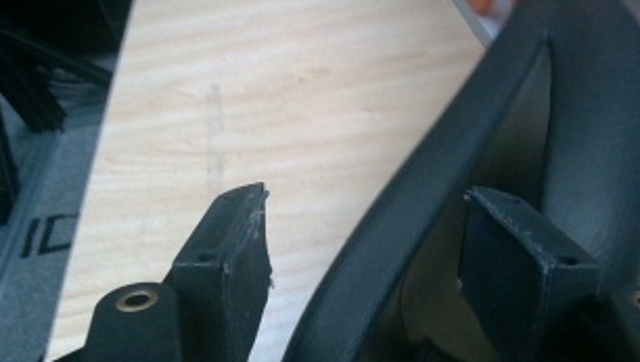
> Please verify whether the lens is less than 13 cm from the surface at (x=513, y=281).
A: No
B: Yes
B
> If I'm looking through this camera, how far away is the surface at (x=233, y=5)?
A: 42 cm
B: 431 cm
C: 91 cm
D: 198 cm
A
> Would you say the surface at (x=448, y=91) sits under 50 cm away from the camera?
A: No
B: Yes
B
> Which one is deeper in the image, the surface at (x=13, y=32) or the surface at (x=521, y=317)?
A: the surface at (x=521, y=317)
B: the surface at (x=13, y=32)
B
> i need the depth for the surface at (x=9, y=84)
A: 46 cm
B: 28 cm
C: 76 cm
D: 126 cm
D
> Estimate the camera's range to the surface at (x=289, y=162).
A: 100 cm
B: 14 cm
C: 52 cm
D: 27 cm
D
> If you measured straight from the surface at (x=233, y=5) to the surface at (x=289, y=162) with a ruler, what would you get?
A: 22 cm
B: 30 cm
A
